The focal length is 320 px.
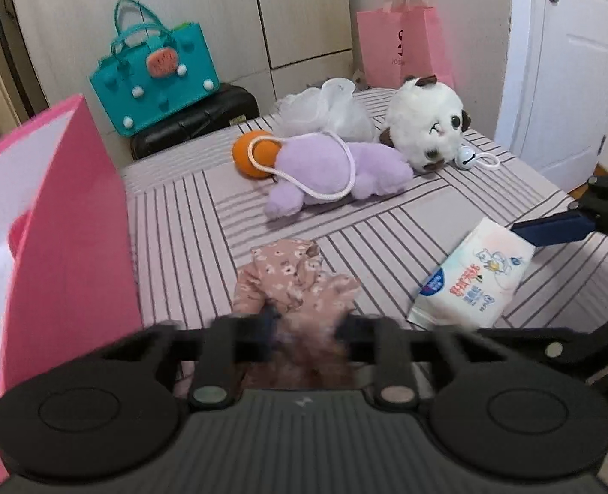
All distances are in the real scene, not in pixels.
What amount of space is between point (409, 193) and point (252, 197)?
12.7cm

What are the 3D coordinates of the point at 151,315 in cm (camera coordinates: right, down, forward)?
(-9.9, 4.6, 18.9)

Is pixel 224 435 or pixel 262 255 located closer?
pixel 224 435

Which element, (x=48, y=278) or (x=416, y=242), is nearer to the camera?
(x=48, y=278)

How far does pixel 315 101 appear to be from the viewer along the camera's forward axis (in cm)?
25.0

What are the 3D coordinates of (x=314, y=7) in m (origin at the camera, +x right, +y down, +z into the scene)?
(0.039, -0.807, 0.863)

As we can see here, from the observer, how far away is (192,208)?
0.258 m

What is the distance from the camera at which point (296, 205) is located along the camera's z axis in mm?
211

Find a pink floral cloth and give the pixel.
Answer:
(295,280)

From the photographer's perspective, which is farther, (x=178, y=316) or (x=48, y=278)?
(x=178, y=316)

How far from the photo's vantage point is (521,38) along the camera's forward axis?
48.8 cm

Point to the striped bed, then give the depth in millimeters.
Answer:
(179,237), 236 millimeters

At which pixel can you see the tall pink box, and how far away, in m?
(76, 220), 0.136 m

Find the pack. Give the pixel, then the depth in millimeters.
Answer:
(471, 280), 156 millimeters

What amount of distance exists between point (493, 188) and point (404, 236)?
103mm

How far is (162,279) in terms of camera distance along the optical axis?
0.687 feet

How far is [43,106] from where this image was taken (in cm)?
70.6

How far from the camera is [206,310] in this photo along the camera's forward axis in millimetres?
188

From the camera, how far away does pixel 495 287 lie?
152 mm

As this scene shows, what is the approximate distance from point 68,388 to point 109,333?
88 millimetres

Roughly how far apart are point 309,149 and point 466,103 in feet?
2.335
